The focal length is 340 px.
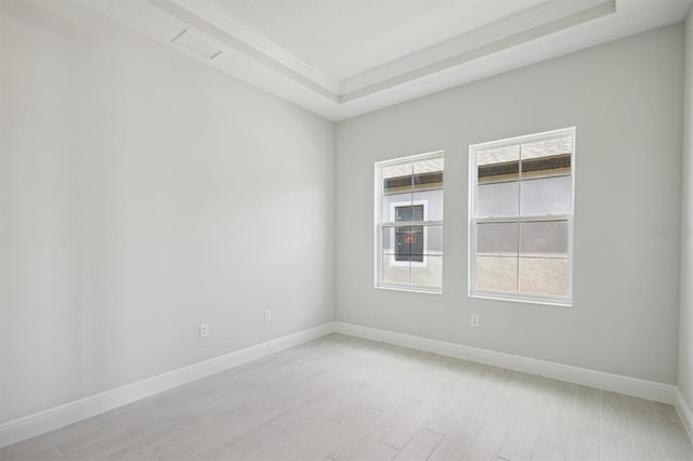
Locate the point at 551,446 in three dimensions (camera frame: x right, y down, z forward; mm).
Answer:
(1208, 1272, 2006)

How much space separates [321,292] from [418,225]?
1.49 meters

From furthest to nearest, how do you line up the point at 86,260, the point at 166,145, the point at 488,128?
the point at 488,128
the point at 166,145
the point at 86,260

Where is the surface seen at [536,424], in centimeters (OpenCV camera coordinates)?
(125, 127, 223)

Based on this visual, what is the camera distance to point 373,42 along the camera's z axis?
10.1ft

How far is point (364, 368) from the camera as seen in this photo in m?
3.22

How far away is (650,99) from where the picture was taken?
8.49ft

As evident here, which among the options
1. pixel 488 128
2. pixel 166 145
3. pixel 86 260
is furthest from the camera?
pixel 488 128

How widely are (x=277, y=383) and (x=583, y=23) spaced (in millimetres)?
3673

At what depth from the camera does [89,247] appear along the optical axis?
2.37 meters

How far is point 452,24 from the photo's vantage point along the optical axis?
2.83 meters

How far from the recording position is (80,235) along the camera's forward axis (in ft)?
7.66

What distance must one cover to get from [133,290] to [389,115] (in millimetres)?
3167

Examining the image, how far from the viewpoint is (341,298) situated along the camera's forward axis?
177 inches

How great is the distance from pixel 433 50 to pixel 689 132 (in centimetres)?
202

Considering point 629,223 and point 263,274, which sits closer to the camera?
point 629,223

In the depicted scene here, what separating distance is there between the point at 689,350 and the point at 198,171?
386 cm

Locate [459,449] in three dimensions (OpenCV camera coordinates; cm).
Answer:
(66, 127, 198)

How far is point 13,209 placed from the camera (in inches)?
80.9

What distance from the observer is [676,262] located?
97.9 inches

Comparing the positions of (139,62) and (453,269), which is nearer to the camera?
(139,62)

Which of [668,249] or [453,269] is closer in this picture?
[668,249]

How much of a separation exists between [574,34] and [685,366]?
98.7 inches
